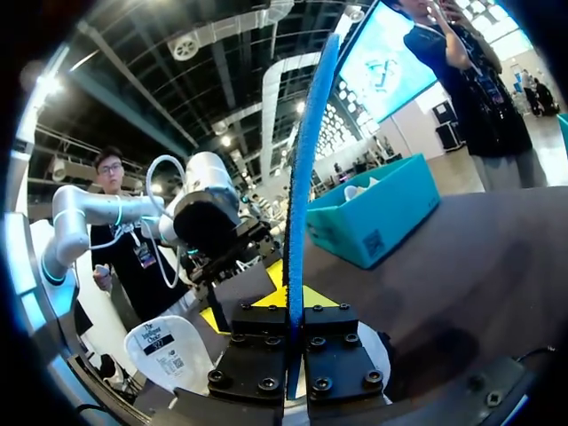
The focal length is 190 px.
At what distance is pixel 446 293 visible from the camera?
0.170 meters

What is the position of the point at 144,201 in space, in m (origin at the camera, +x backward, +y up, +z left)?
(-0.535, 0.062, 0.579)

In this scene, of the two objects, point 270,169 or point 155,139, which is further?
point 270,169

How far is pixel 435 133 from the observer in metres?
3.879

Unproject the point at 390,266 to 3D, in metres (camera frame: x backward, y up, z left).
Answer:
(-0.309, -0.090, -0.176)

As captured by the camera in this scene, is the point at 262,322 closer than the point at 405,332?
Yes

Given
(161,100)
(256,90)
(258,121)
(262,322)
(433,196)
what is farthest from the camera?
(258,121)

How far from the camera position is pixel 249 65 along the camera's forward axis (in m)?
4.022

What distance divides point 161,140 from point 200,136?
5.883 ft

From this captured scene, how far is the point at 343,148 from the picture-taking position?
22.555ft

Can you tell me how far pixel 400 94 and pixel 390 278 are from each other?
1362 mm

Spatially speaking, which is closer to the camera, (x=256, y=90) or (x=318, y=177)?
(x=256, y=90)

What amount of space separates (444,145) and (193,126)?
320.86 inches

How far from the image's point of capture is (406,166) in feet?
1.198

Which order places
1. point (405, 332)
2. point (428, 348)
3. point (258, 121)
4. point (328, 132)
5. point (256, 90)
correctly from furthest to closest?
point (328, 132) → point (258, 121) → point (256, 90) → point (405, 332) → point (428, 348)

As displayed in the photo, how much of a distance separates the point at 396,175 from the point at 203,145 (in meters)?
7.690

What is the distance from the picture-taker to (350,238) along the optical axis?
34.8 cm

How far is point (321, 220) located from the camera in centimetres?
44.8

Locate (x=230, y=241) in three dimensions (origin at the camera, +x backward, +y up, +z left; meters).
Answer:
(-0.235, -0.031, 0.087)

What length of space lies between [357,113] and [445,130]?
344.3 centimetres

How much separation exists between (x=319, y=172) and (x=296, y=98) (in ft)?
10.653

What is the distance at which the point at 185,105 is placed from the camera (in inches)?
169.22

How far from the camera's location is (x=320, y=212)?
42.3 centimetres
